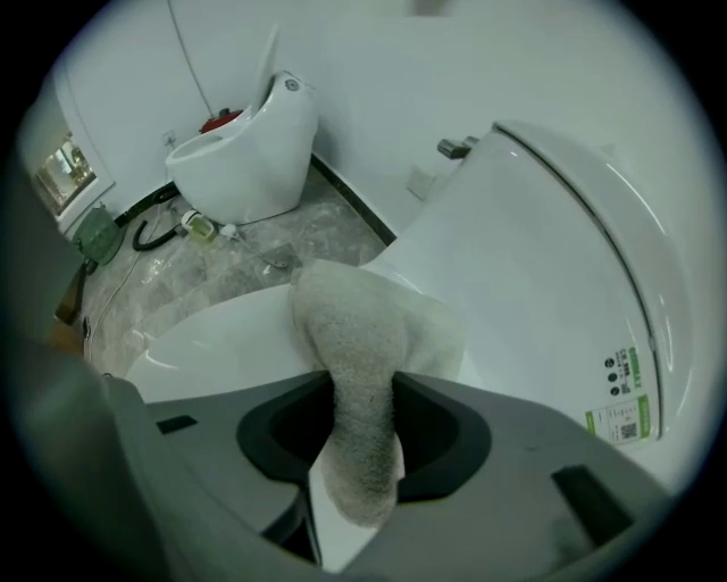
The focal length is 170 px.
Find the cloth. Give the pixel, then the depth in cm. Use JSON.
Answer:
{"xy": [361, 375], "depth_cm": 8.9}

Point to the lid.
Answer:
(216, 342)

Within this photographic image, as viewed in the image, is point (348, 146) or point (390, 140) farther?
point (348, 146)

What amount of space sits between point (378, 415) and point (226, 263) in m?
0.82

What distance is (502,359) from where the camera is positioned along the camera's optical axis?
0.17 metres

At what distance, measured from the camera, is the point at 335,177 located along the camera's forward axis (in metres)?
0.92

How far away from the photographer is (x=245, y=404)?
1.90 inches

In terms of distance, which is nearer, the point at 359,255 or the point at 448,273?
the point at 448,273

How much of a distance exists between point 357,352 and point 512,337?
0.19m

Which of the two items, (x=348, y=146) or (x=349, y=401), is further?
(x=348, y=146)

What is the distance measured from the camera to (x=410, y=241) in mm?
240

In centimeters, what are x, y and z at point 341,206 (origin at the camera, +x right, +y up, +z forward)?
(-13.2, 44.6, 90.3)

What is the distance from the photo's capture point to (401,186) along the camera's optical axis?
59.3cm

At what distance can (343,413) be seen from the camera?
8.2 cm

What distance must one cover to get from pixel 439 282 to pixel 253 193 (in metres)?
0.80

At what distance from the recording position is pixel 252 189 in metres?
0.58

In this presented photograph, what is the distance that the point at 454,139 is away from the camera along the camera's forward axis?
1.129 ft

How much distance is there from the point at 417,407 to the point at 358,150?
0.91 metres

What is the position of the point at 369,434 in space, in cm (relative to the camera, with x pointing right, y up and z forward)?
(0.3, -8.5, 7.9)
